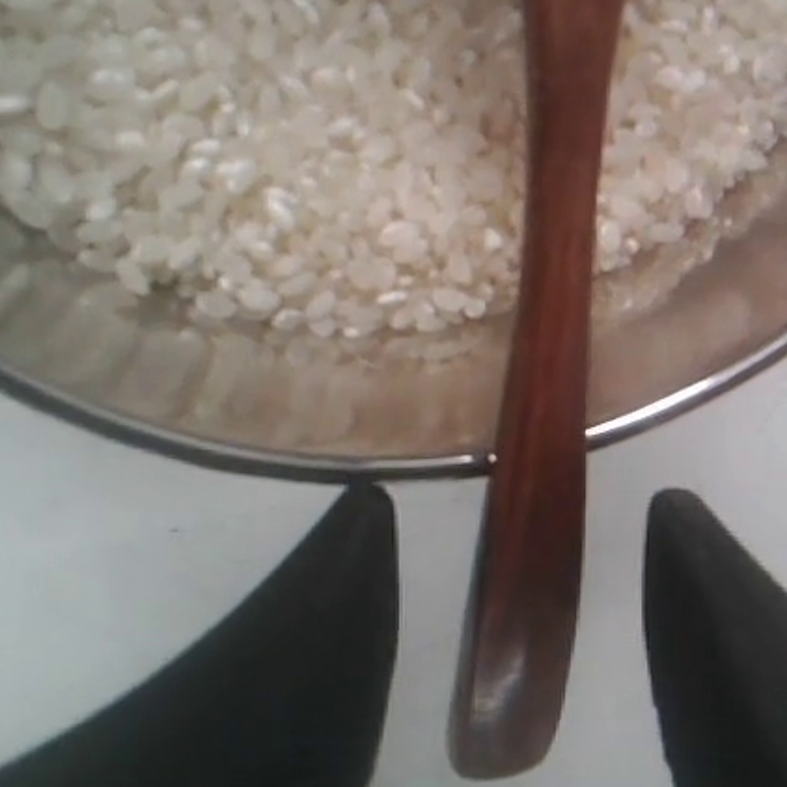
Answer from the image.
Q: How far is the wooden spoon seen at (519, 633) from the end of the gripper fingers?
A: ~7 mm
